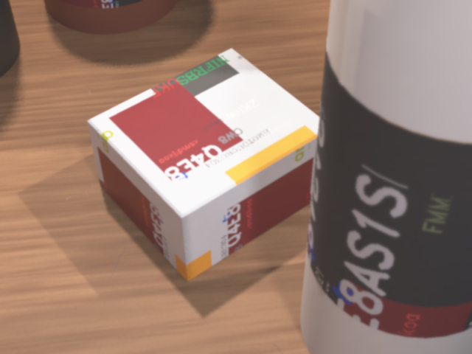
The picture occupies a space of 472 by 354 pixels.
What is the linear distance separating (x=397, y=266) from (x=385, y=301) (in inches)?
0.62

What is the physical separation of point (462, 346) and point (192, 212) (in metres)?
0.09

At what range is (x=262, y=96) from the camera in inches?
11.27

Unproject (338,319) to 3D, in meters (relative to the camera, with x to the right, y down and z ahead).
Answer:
(0.029, 0.041, 0.226)

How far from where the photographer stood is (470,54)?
0.472 feet

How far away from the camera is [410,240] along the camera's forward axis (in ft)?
0.61

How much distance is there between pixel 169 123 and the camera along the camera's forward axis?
0.28m

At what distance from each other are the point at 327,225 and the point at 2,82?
199mm

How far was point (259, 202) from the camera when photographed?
0.28 metres

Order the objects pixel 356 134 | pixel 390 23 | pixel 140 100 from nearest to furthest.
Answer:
pixel 390 23 → pixel 356 134 → pixel 140 100

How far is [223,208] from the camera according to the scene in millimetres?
261

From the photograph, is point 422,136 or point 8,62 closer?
point 422,136

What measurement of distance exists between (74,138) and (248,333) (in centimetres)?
11.6

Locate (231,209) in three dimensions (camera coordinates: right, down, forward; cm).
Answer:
(-0.1, 1.1, 26.5)

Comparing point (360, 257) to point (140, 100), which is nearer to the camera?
point (360, 257)

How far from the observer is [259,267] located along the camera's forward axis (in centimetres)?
28.0

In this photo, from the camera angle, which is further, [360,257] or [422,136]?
[360,257]

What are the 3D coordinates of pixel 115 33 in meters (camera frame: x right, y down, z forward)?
(-0.057, -0.068, 0.371)

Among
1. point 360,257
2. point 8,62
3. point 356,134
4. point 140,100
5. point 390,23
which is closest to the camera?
point 390,23

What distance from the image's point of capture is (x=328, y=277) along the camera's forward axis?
0.715 ft

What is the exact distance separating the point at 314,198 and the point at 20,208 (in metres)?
0.14

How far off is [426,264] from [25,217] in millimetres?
164

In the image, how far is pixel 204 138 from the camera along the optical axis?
0.893ft
